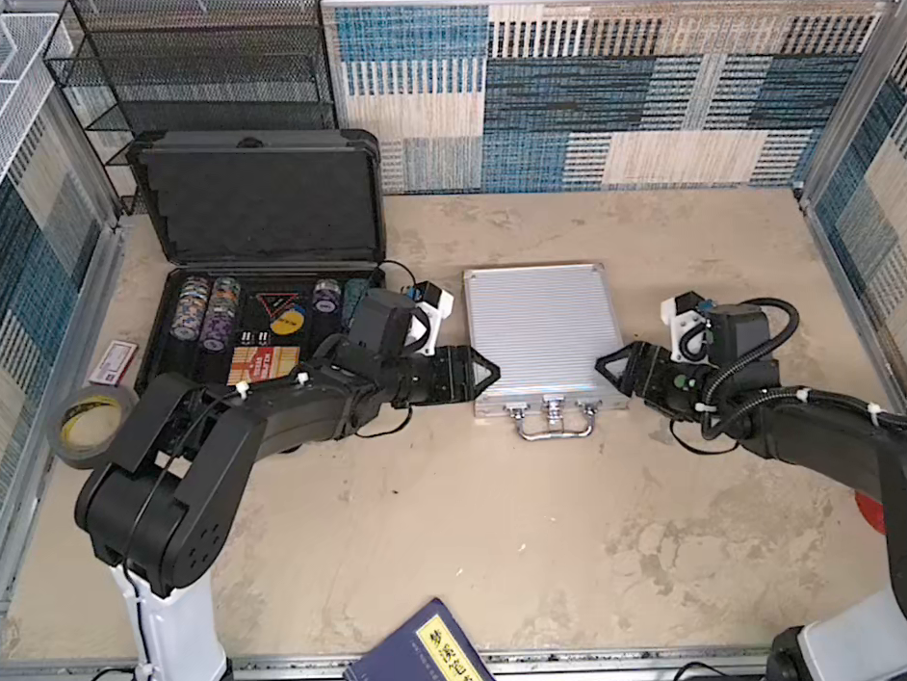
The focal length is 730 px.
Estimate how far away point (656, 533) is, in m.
0.877
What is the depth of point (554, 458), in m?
0.944
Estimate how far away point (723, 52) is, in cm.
107.4
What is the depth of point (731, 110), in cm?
115.4
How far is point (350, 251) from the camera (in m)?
1.068
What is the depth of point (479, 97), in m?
1.129
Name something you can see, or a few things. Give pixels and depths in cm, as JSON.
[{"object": "large black poker case", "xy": [266, 244], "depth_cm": 106.9}, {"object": "red triangle card", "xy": [274, 302], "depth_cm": 107.5}, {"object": "multicolour poker chip row", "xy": [205, 305], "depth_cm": 105.2}, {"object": "small pink card packet", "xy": [116, 358], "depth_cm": 102.7}, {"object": "black wire shelf rack", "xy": [124, 72], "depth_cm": 107.6}, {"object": "green poker chip row", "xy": [355, 297], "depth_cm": 105.4}]
